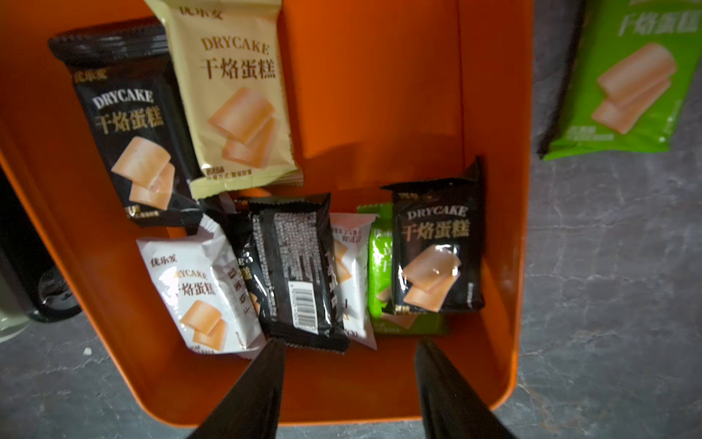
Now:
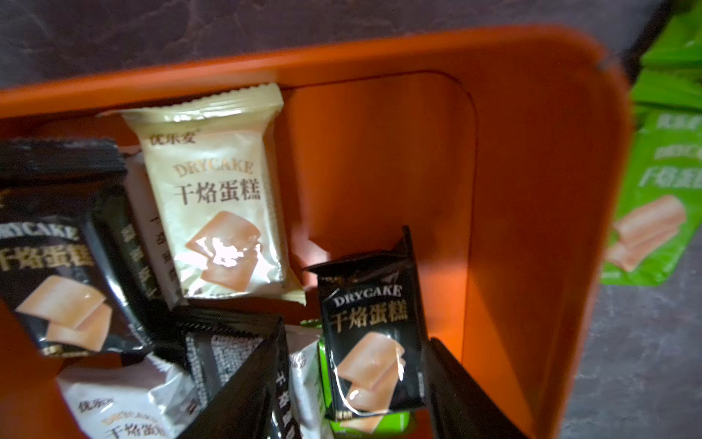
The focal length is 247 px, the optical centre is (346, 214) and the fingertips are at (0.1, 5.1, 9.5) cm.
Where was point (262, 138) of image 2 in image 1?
[274, 21]
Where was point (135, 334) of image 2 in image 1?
[192, 195]
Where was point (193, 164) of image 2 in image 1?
[218, 40]
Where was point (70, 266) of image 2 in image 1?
[147, 127]
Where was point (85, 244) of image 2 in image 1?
[158, 105]
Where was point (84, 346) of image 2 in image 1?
[155, 206]
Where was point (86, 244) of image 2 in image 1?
[159, 105]
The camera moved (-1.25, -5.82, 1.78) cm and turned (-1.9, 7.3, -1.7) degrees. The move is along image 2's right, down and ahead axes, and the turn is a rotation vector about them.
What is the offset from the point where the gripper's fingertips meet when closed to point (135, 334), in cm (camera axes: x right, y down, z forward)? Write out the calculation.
Match in image 1: (192, 195)
Lens distortion: small
Without the rotation = (192, 195) rotated by (1.9, -7.3, 1.7) degrees = (144, 179)
Parallax in y = 179 - 334 = -155 px
Pixels from centre = 179 - 214 = -35 px
Depth = (focal length * move down - pixels from centre * move ahead) / parallax = (247 * (-5.82) - (-35) * 1.78) / (-155) = (-1437.54 - (-62.3)) / (-155) = -1375.24 / (-155) = 8.9 cm
Right of the camera ~ -7.6 cm
Down from the camera ~ 4.1 cm
Offset = (right, down, depth) - fingertips = (-7.6, 4.1, 8.9) - (0.1, 5.1, 9.5) = (-7.7, -1.0, -0.6) cm
Between the fingers? no
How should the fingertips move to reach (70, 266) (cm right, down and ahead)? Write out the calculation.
Match in image 1: (147, 127)
Lens distortion: small
Without the rotation = (147, 127) rotated by (1.9, -7.3, 1.7) degrees = (89, 99)
Parallax in y = 99 - 266 = -167 px
Pixels from centre = 99 - 214 = -115 px
Depth = (focal length * move down - pixels from centre * move ahead) / parallax = (247 * (-5.82) - (-115) * 1.78) / (-167) = (-1437.54 - (-204.7)) / (-167) = -1232.84 / (-167) = 7.4 cm
Right of the camera = (x - centre x) * depth / focal length = (70 - 346) * 7.4 / 247 = -8.3 cm
Down from the camera = (y - centre y) * depth / focal length = (266 - 214) * 7.4 / 247 = 1.6 cm
Offset = (right, down, depth) - fingertips = (-8.3, 1.6, 7.4) - (0.1, 5.1, 9.5) = (-8.4, -3.5, -2.1) cm
Between the fingers? no
